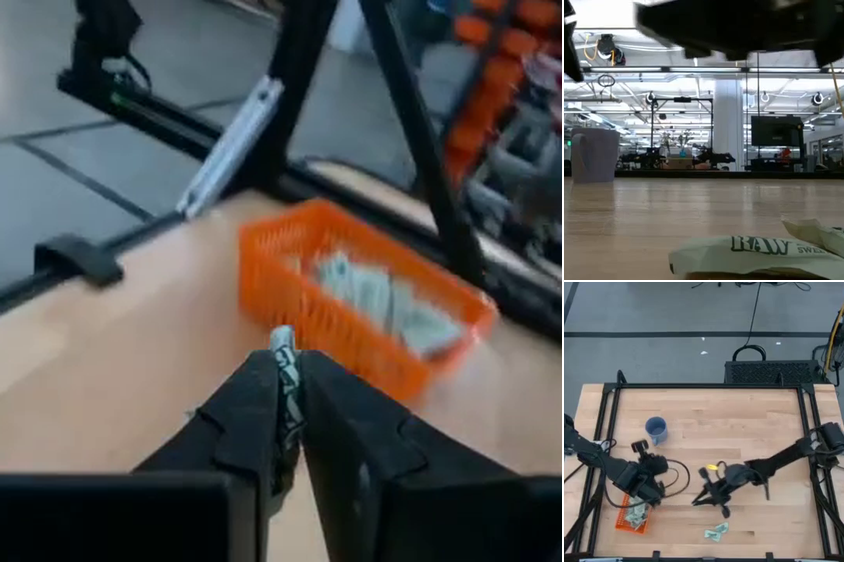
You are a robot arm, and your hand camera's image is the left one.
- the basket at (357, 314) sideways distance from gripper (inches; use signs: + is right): +2.3
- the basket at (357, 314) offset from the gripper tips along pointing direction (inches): 6.6
